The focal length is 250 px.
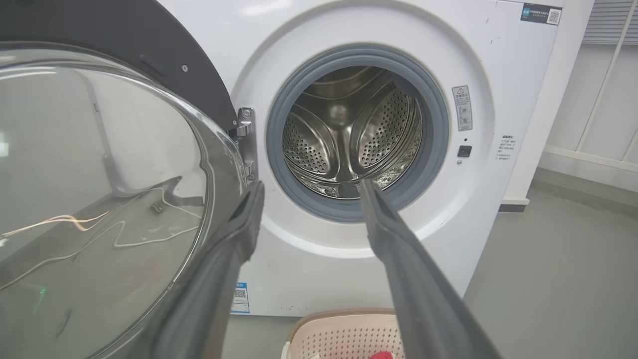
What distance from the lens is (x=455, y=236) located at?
51.6 centimetres

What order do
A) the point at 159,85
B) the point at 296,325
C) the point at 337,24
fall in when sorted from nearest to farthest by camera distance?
1. the point at 159,85
2. the point at 337,24
3. the point at 296,325

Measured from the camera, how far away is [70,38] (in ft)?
0.612

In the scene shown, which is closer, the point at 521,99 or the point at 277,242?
the point at 521,99

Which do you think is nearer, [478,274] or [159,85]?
[159,85]

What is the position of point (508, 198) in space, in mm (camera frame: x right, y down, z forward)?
(903, 116, 1138)

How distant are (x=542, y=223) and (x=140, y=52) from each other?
1501mm

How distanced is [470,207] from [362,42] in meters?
0.377

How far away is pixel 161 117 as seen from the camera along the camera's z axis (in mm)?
256

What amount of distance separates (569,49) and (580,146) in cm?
82.2

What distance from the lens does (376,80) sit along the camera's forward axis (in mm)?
752

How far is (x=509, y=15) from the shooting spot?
0.360 meters

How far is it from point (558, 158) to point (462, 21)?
1.705 metres

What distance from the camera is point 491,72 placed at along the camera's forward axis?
1.277 ft

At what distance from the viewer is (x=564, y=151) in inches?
55.56

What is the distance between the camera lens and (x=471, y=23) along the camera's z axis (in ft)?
1.197

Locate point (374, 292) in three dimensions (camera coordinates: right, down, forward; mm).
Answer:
(135, 285, 582)

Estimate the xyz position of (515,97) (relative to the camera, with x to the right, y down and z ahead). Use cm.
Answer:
(33.6, -12.9, 40.4)

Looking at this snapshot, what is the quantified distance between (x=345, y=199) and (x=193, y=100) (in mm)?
348

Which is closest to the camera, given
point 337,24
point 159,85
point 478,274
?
point 159,85

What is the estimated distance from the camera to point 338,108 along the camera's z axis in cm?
80.6

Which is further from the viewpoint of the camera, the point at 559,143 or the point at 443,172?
the point at 559,143

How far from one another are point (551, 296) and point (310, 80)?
0.959 meters
